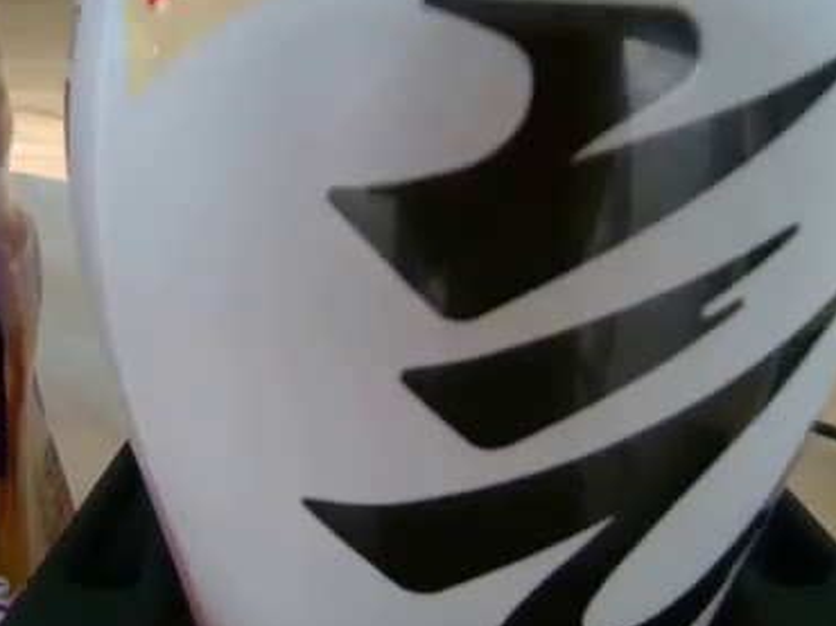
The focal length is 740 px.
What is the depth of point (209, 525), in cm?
6.7
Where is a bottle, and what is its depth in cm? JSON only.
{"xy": [484, 213], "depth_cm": 4.9}
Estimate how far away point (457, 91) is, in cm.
4.6
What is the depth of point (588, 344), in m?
0.054
